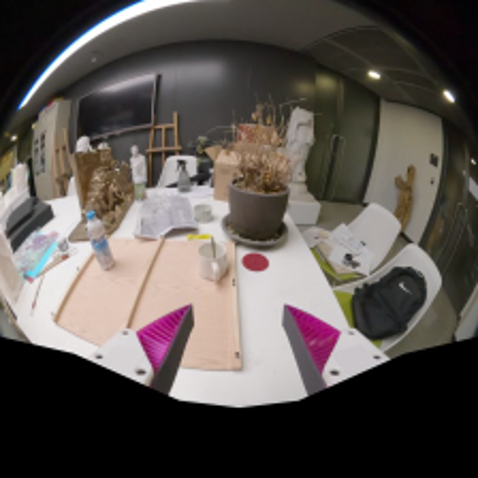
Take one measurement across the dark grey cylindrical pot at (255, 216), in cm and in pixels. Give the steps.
True size: about 18.4 cm
Edges: (232, 209), (283, 217)
Size in the image = sqrt((283 - 232)^2 + (217 - 209)^2) = 52 px
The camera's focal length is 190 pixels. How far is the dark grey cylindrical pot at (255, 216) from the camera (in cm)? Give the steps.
Distance from the camera = focal length * true size / size in the image = 190 * 18.4 / 52 = 67.2 cm
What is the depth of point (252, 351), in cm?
36.4
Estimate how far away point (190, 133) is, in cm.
224.0
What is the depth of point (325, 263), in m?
1.115
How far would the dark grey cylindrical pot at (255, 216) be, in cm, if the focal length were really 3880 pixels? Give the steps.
Distance from the camera = focal length * true size / size in the image = 3880 * 18.4 / 52 = 1372.9 cm
